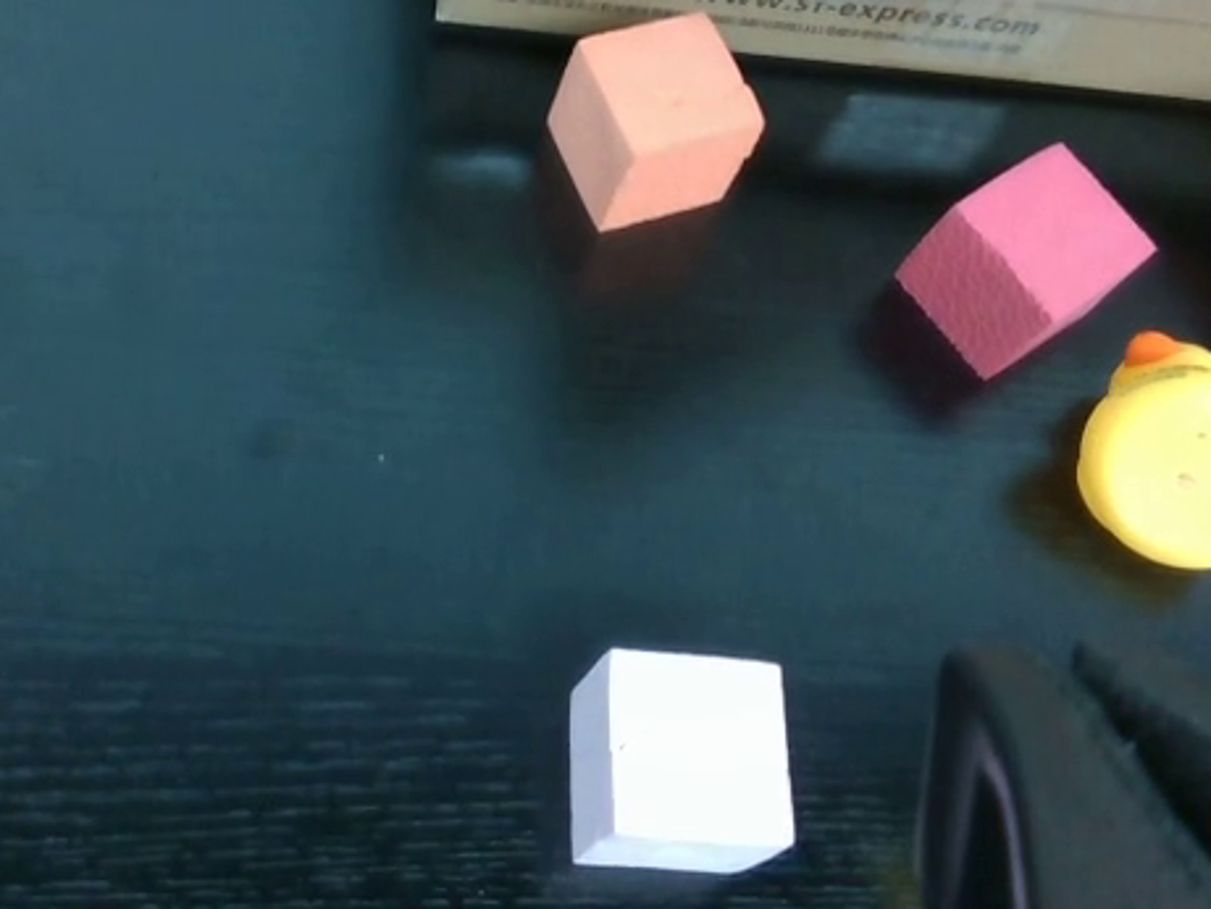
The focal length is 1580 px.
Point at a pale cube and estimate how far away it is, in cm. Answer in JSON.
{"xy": [679, 757], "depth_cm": 30.5}
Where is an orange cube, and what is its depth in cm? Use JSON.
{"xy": [652, 119], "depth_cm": 37.5}
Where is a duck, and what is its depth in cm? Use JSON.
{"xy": [1183, 463], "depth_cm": 35.9}
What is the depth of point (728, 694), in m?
0.31
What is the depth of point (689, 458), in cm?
37.3
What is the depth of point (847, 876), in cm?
33.2
